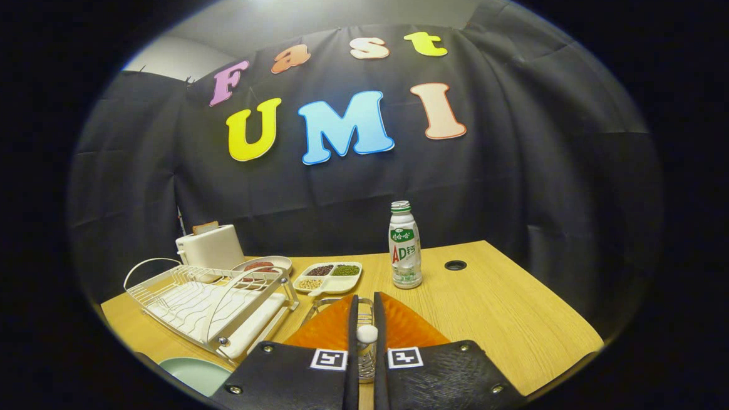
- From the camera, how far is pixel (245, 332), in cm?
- It's 22.2 cm away.
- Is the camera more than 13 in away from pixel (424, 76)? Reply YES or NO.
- YES
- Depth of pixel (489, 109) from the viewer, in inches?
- I'd say 24.8 in.
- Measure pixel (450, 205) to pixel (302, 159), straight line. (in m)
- Approximately 0.581 m.
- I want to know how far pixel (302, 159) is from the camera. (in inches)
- 29.0 in.
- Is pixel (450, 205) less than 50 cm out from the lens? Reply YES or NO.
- NO
